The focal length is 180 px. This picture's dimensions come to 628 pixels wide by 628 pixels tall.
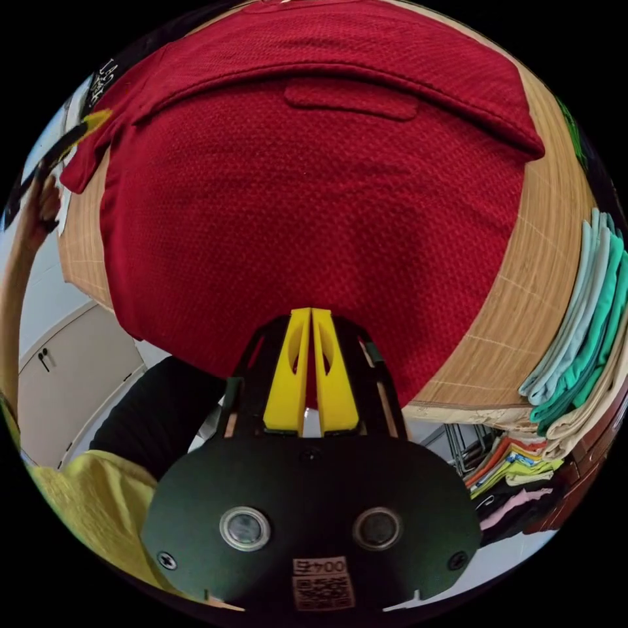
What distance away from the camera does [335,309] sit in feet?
0.52

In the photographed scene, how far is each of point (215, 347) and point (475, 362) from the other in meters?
0.32

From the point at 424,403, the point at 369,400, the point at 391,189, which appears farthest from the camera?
the point at 424,403

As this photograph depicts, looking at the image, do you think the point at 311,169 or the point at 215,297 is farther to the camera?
the point at 215,297

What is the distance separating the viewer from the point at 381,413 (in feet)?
0.21

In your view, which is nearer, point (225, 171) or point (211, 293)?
point (225, 171)

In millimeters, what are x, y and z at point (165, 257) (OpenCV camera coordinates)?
(-179, -74, 168)

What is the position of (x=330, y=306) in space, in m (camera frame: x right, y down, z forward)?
(0.013, -0.011, 0.159)

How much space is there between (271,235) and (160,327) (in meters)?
0.23

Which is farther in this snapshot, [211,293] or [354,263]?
[211,293]

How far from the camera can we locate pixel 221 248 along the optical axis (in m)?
0.15

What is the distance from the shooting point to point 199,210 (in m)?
0.14

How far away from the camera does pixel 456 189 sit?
93 millimetres

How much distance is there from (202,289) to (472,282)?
263mm

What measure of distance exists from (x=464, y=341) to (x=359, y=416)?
17.0cm

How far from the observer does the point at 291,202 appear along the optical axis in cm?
12.6

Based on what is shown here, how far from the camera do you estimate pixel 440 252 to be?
0.12 m

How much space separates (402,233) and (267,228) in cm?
10.8

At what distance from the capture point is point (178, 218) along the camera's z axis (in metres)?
0.15

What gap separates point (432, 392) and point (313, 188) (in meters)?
0.25

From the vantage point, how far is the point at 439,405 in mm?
198

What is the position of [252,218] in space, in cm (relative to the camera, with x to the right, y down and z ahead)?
(-5.3, -8.5, 13.5)

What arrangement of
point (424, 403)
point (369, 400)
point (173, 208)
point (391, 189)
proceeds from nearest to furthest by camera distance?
point (369, 400) < point (391, 189) < point (173, 208) < point (424, 403)
